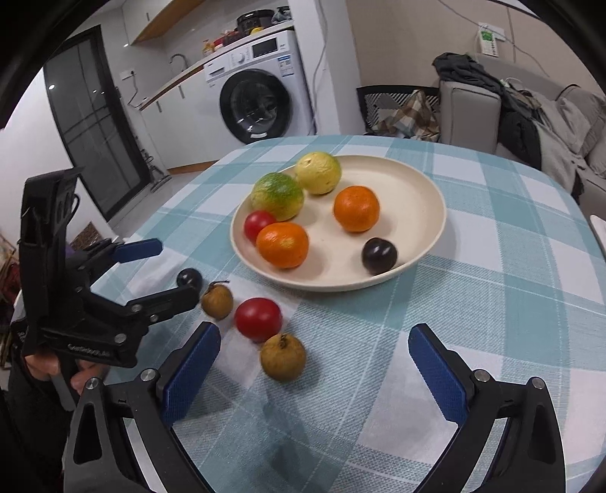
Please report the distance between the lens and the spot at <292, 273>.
178 millimetres

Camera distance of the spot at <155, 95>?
1197 millimetres

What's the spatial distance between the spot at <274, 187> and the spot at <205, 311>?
119 millimetres

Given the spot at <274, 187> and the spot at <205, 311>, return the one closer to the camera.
The spot at <205, 311>

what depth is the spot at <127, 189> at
1608 millimetres

